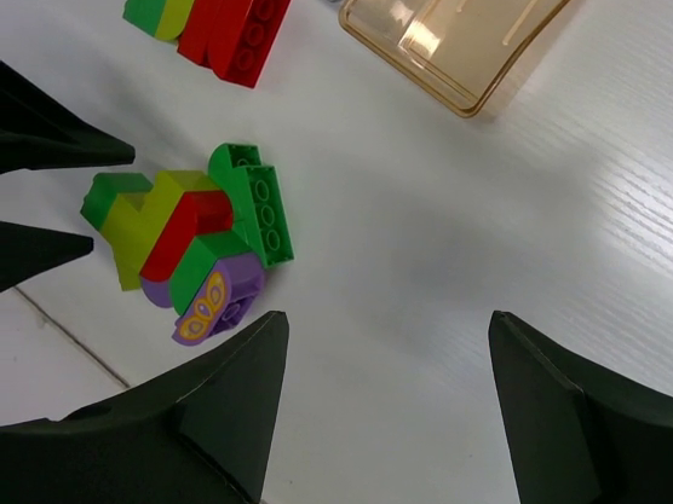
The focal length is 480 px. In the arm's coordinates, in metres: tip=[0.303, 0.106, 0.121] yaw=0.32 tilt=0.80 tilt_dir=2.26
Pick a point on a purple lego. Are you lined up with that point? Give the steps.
Purple lego: at (233, 284)
Going straight down, the gripper lands at: (470, 264)
Offset right in the picture ~ -0.120 m
Offset up in the picture ~ -0.008 m
Picture right, in the arm's axes = (cos(yaw), sin(yaw)) = (cos(0.32), sin(0.32)) = (0.949, 0.315)
Picture up, in the arm's axes = (-sin(yaw), cos(yaw)) = (-0.315, 0.949)
Move = offset right * picture right + offset up * picture up = -0.120 * (0.949, 0.315) + (-0.008) * (-0.315, 0.949) = (-0.111, -0.045) m
New position = tip + move = (0.303, 0.106) + (-0.111, -0.045) = (0.192, 0.061) m
Distance to move = sqrt((-0.111)**2 + (-0.045)**2) = 0.120 m
Lined up (within 0.02 m)? 0.120 >= 0.02, so no
